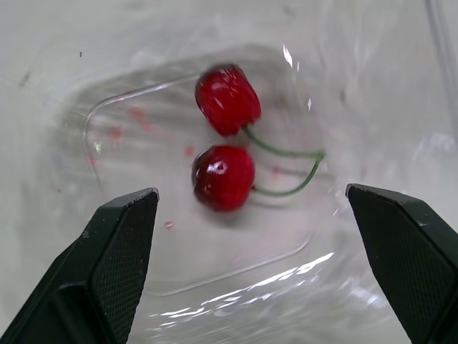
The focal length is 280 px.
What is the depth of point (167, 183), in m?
0.137
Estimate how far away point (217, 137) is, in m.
0.138
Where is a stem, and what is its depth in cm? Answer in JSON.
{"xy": [275, 150], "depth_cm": 13.9}
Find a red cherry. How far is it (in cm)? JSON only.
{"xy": [226, 98], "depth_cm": 12.4}
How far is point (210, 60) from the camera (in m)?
0.134
